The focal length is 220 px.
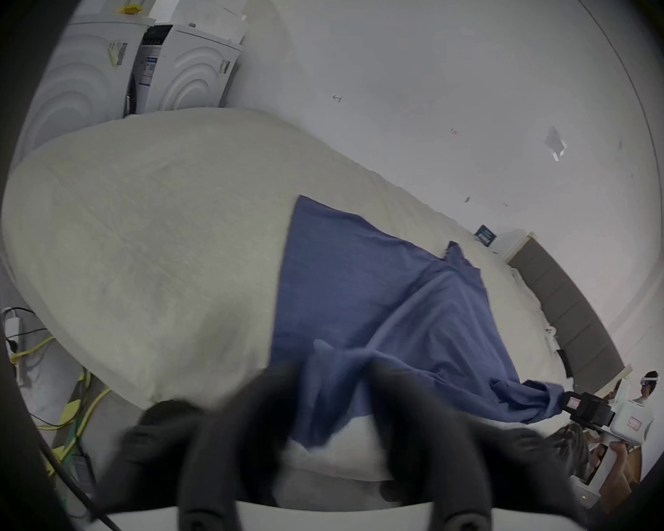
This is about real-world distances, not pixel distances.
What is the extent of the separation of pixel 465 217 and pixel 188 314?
5.076 ft

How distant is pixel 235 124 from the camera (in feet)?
2.047

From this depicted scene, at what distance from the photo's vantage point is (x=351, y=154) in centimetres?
116.2

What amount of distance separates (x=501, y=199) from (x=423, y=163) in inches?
24.59

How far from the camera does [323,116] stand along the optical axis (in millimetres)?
1044

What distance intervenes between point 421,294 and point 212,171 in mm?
465

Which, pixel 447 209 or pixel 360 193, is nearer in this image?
pixel 360 193

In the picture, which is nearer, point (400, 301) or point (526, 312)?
point (400, 301)

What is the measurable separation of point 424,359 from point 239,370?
0.244 m

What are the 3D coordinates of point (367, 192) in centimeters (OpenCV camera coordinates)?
(11.7, -24.1, 70.1)

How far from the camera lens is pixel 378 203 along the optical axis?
2.204ft

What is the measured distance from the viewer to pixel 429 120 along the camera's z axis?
3.209 ft

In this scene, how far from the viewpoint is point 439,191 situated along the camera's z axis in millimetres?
1213

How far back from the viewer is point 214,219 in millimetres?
286

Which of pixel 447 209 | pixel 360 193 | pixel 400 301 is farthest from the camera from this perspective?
pixel 447 209

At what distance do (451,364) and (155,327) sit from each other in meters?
0.383

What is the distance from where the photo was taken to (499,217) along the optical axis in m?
1.234

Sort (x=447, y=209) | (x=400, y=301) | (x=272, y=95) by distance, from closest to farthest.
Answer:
(x=400, y=301)
(x=272, y=95)
(x=447, y=209)

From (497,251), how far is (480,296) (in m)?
1.190

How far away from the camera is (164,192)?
26.5 cm

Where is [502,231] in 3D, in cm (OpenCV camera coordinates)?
(123.6, -24.2, 128.5)

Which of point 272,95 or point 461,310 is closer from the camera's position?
point 461,310

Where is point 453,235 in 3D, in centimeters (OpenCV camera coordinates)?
(56.5, -14.0, 92.7)
